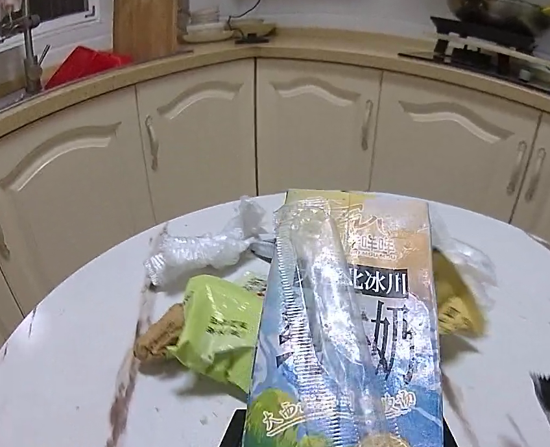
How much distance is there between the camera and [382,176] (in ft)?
3.58

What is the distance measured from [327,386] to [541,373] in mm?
208

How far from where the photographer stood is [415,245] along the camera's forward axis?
0.13 meters

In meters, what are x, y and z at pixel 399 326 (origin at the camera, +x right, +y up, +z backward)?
(0.035, -0.028, -0.109)

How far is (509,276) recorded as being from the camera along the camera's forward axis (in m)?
0.31

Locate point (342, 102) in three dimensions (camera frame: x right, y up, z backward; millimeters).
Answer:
(171, 332, -1072)

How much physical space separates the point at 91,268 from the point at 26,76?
1.06 meters

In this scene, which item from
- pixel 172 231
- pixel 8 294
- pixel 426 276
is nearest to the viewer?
pixel 426 276

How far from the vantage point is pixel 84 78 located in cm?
88.0

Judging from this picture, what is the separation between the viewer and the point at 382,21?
1.42 meters

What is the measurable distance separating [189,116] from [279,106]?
0.28m

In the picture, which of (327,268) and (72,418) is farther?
(72,418)

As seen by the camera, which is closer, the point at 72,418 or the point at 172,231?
the point at 72,418

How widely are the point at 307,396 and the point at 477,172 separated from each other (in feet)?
3.19

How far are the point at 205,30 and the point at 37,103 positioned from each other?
87.7 centimetres

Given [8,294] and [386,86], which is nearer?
[8,294]

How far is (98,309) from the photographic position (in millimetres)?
291

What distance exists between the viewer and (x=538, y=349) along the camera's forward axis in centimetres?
23.5

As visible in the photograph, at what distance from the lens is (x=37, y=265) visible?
78.7 cm

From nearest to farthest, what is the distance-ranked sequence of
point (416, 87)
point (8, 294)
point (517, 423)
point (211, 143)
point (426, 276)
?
1. point (426, 276)
2. point (517, 423)
3. point (8, 294)
4. point (416, 87)
5. point (211, 143)

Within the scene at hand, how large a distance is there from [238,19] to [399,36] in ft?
2.18

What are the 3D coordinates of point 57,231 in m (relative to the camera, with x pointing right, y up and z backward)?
(-0.477, 0.008, -0.813)

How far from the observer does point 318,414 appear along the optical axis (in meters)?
0.09
